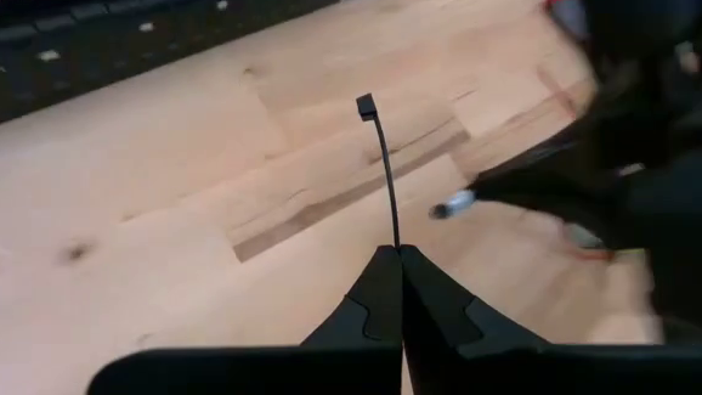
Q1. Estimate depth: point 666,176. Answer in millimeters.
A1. 143

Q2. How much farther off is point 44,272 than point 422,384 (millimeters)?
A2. 91

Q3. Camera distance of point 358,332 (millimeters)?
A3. 60

